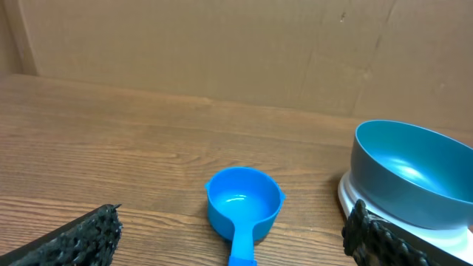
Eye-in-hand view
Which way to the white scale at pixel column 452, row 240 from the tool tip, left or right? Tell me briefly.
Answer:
Confirmed: right.
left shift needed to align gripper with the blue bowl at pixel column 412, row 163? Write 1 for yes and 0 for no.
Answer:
0
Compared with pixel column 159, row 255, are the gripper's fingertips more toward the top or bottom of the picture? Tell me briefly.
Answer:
The gripper's fingertips are nearer the top of the picture than pixel column 159, row 255.
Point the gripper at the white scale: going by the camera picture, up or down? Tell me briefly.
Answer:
That's a move down.
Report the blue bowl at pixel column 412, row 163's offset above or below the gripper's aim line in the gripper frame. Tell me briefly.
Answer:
The gripper should go 0.127 m down.
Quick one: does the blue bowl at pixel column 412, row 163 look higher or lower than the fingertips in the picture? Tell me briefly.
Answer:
In the picture, the blue bowl at pixel column 412, row 163 appears higher than the fingertips.
